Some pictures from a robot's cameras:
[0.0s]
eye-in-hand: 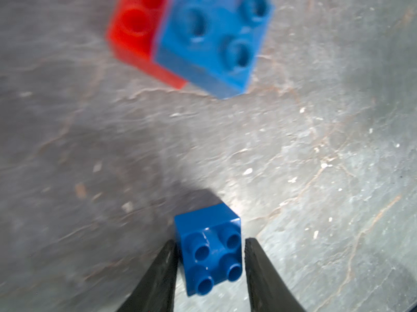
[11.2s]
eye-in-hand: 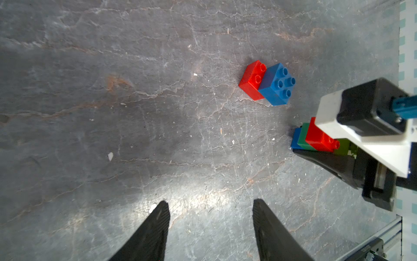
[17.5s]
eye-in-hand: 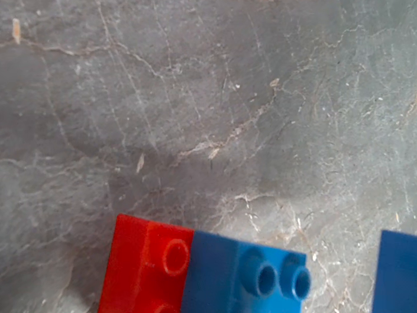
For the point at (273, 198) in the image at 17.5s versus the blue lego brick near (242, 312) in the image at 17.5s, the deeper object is the point at (273, 198) in the image at 17.5s.
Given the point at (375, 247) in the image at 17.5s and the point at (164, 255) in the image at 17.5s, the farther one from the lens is the point at (375, 247) in the image at 17.5s.
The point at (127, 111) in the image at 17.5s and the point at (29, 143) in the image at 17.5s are 3.3 centimetres apart.
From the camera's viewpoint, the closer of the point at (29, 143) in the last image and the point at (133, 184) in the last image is the point at (29, 143) in the last image.
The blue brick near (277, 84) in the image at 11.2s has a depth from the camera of 15.6 centimetres.
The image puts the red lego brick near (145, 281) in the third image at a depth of 11.2 centimetres.
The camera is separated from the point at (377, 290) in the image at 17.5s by 11.0 centimetres.
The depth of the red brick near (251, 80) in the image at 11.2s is 17.0 centimetres.
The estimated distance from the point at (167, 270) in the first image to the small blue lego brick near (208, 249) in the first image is 1.9 centimetres.
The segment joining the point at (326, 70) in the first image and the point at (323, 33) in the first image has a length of 2.3 centimetres.
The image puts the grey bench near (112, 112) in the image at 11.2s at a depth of 12.4 centimetres.
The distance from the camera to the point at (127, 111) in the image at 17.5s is 12.8 centimetres.
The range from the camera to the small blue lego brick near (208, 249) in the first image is 8.3 centimetres.
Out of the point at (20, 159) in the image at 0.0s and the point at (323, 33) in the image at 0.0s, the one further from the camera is the point at (323, 33) in the image at 0.0s.
